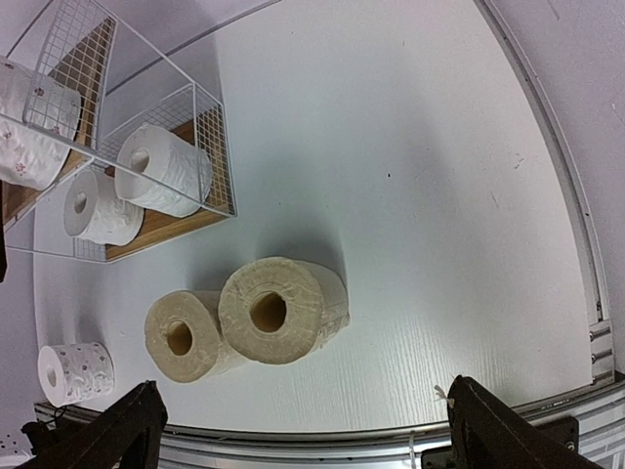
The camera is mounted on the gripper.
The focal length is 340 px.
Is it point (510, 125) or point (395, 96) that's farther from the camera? Point (395, 96)
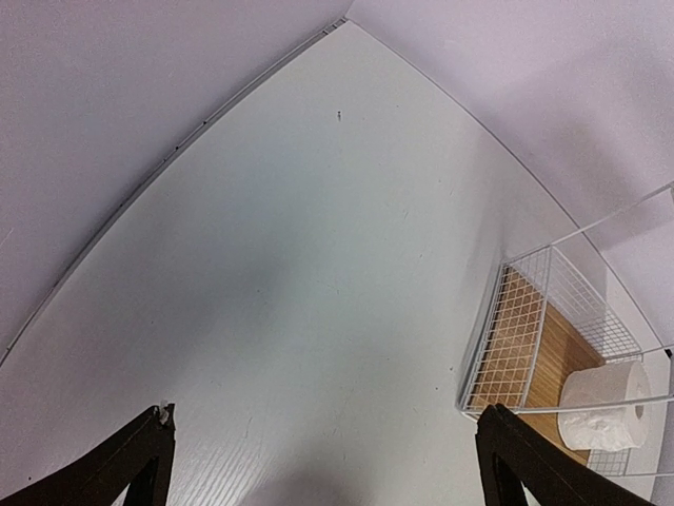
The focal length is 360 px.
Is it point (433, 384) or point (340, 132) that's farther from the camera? Point (340, 132)
